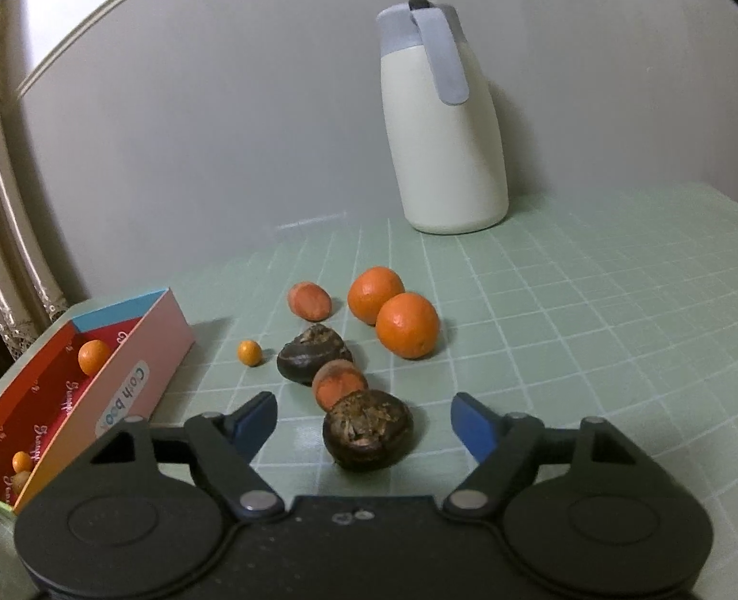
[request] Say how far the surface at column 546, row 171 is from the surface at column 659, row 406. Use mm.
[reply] Roughly 411 mm.
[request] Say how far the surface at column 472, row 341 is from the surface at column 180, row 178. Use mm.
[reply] Roughly 515 mm.
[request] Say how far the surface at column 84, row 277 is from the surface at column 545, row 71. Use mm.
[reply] Roughly 946 mm.
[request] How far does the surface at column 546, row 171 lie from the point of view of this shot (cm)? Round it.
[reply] Roughly 45 cm.
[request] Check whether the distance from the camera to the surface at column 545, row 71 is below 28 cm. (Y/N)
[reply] N.
